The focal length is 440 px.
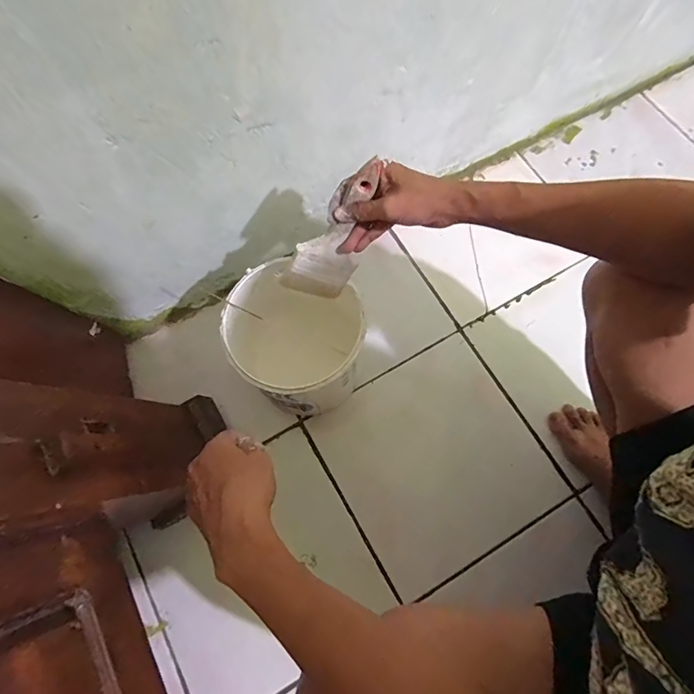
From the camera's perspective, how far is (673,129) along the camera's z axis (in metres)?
0.883

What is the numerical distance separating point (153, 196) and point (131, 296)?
0.661 ft

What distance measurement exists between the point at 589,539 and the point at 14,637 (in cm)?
67.0

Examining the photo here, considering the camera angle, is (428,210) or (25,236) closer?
(428,210)

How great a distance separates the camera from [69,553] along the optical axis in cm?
36.7

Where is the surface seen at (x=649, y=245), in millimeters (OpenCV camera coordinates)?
(251, -84, 362)

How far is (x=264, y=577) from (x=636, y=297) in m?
0.381

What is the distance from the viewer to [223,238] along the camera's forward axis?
25.82 inches

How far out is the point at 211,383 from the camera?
0.723m

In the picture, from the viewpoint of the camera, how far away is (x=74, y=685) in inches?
12.52

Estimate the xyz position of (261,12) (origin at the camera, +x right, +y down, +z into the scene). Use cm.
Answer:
(-7.7, -30.2, 39.4)

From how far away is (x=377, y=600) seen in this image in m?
0.617

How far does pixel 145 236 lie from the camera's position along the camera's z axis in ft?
1.875

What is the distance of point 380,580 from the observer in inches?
24.54

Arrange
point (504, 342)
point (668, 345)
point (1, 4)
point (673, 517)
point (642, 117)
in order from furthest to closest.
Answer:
1. point (642, 117)
2. point (504, 342)
3. point (668, 345)
4. point (1, 4)
5. point (673, 517)

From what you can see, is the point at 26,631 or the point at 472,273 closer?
the point at 26,631

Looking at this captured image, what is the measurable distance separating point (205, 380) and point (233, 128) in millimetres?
396

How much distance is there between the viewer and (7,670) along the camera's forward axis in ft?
0.941

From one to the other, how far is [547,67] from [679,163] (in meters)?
0.362

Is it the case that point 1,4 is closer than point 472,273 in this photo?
Yes

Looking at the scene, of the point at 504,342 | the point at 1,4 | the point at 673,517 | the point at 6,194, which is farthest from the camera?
the point at 504,342

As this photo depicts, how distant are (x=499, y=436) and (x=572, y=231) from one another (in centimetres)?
38.8

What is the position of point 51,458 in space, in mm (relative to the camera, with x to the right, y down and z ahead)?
(-230, 87, 340)
